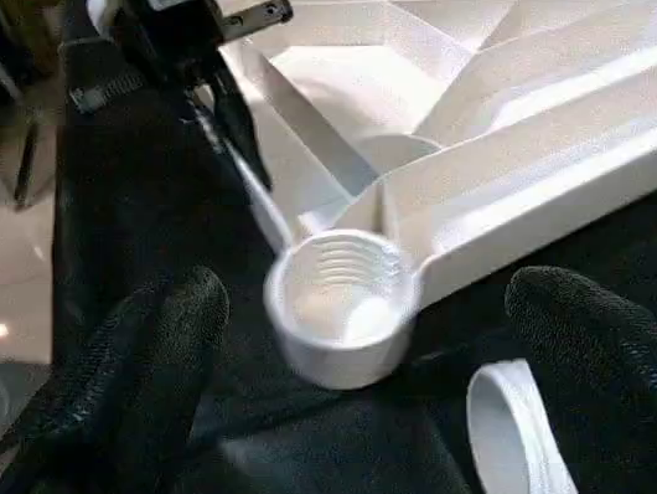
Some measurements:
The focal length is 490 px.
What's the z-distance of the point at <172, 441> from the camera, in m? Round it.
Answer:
0.07 m
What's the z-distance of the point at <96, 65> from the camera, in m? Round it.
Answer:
0.36 m
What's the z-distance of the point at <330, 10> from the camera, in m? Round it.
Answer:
0.38 m
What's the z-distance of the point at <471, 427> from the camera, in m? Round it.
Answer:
0.18 m
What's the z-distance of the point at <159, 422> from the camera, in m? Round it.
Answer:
0.07 m
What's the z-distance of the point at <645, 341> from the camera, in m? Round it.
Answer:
0.07 m
